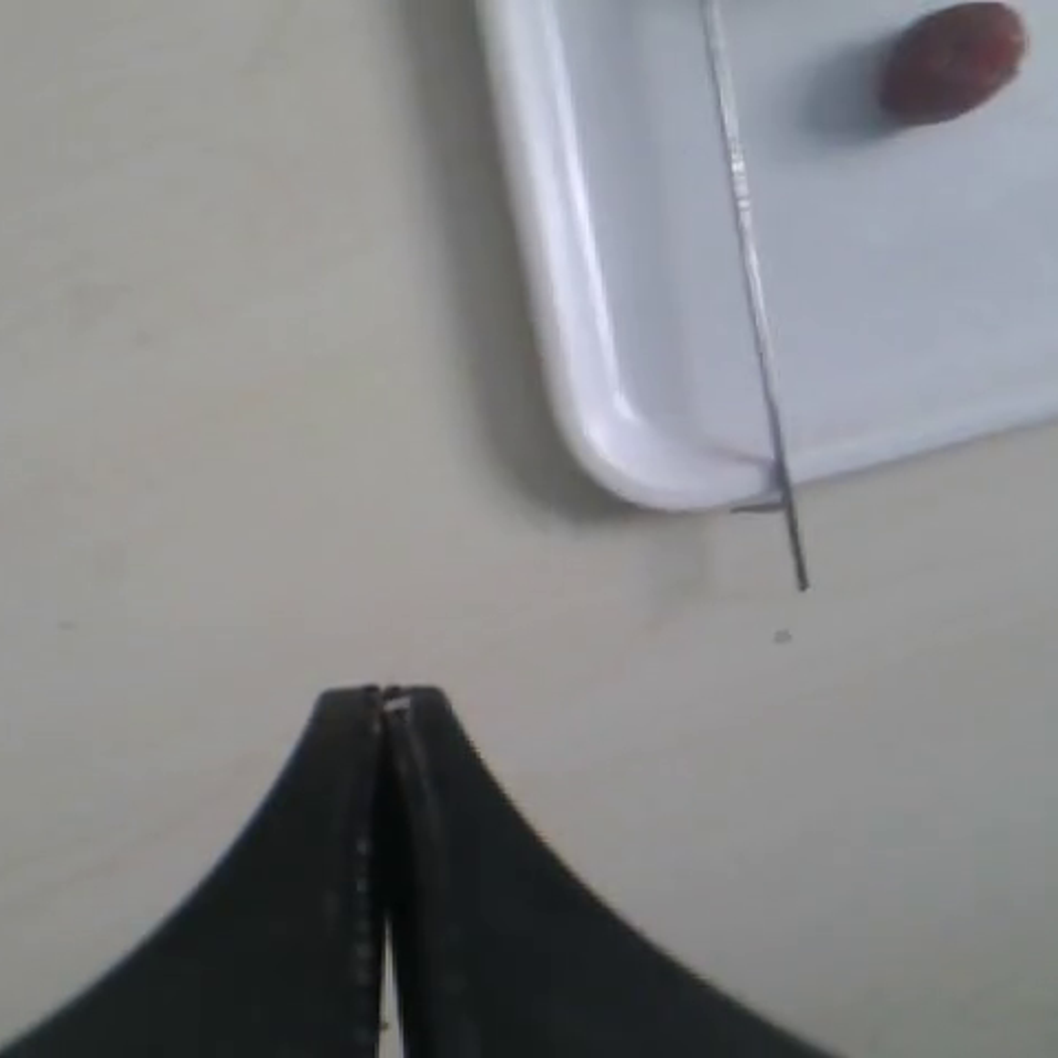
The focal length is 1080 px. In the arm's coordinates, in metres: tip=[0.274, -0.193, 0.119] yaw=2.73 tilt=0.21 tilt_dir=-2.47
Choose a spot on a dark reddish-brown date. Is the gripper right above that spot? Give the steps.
Dark reddish-brown date: at (964, 49)
Going straight down, the gripper lands at: (321, 517)
Error right in the image ≈ 0.132 m
Error up in the image ≈ 0.101 m
Image right, in the arm's axes = (cos(yaw), sin(yaw)) = (cos(2.73), sin(2.73)) = (-0.916, 0.400)
Image up, in the arm's axes = (-sin(yaw), cos(yaw)) = (-0.400, -0.916)
Move = error right × image right + error up × image up = 0.132 × (-0.916, 0.400) + 0.101 × (-0.400, -0.916) = (-0.161, -0.040) m
Goal = tip + move = (0.274, -0.193) + (-0.161, -0.040) = (0.113, -0.233) m
Distance to move = √((-0.161)² + (-0.040)²) = 0.166 m
Lined up (within 0.02 m)? 0.166 ≥ 0.02, so no
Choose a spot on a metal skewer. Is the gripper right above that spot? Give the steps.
Metal skewer: at (719, 82)
Going straight down, the gripper lands at: (321, 517)
Error right in the image ≈ 0.089 m
Error up in the image ≈ 0.098 m
Image right, in the arm's axes = (cos(yaw), sin(yaw)) = (cos(2.73), sin(2.73)) = (-0.916, 0.400)
Image up, in the arm's axes = (-sin(yaw), cos(yaw)) = (-0.400, -0.916)
Move = error right × image right + error up × image up = 0.089 × (-0.916, 0.400) + 0.098 × (-0.400, -0.916) = (-0.121, -0.054) m
Goal = tip + move = (0.274, -0.193) + (-0.121, -0.054) = (0.153, -0.247) m
Distance to move = √((-0.121)² + (-0.054)²) = 0.133 m
Lined up (within 0.02 m)? 0.133 ≥ 0.02, so no
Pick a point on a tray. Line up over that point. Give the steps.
Tray: at (920, 247)
Going straight down, the gripper lands at: (321, 517)
Error right in the image ≈ 0.138 m
Error up in the image ≈ 0.061 m
Image right, in the arm's axes = (cos(yaw), sin(yaw)) = (cos(2.73), sin(2.73)) = (-0.916, 0.400)
Image up, in the arm's axes = (-sin(yaw), cos(yaw)) = (-0.400, -0.916)
Move = error right × image right + error up × image up = 0.138 × (-0.916, 0.400) + 0.061 × (-0.400, -0.916) = (-0.151, -0.001) m
Goal = tip + move = (0.274, -0.193) + (-0.151, -0.001) = (0.123, -0.194) m
Distance to move = √((-0.151)² + (-0.001)²) = 0.151 m
Lined up before moving (within 0.02 m)? 0.151 ≥ 0.02, so no
